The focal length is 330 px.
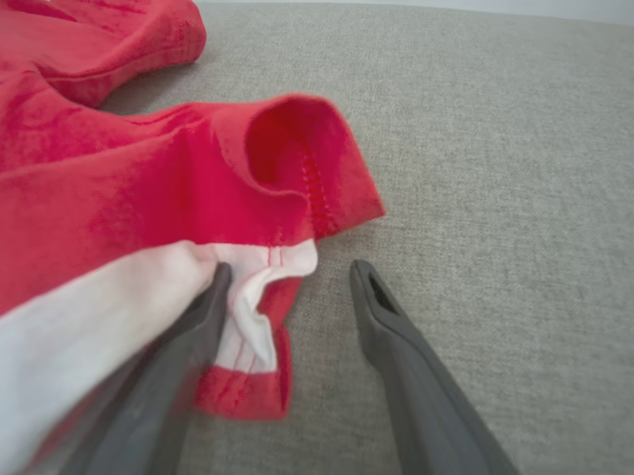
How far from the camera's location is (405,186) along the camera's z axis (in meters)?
0.120

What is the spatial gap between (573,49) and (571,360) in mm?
202

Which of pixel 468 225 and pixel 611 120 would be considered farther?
pixel 611 120

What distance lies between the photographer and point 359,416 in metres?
0.080

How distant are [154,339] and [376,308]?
0.053m

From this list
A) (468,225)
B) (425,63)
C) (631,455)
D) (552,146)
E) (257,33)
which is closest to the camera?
(631,455)

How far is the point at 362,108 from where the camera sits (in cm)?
14.7

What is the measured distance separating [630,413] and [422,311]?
0.183ft

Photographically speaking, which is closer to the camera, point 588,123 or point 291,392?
point 291,392

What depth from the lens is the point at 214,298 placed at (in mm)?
82

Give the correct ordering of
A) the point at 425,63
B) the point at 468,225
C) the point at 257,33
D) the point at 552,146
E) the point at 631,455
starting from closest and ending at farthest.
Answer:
the point at 631,455 → the point at 468,225 → the point at 552,146 → the point at 425,63 → the point at 257,33

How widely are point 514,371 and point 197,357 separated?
8.1cm

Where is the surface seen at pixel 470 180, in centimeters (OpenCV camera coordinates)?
(5.6, -2.1, 12.3)

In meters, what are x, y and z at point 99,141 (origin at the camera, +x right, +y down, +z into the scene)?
(-0.066, -0.029, 0.094)

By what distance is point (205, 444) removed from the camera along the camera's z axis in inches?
3.01

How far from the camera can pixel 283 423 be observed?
3.13 inches

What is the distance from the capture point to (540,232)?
111 millimetres

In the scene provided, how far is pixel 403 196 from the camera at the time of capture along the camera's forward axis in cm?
11.8

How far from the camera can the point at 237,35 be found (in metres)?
0.196

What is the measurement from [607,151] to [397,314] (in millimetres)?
125

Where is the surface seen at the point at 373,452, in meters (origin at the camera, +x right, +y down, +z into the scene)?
(0.013, 0.051, 0.077)

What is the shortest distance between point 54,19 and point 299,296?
17.8 centimetres

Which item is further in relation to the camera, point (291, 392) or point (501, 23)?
point (501, 23)
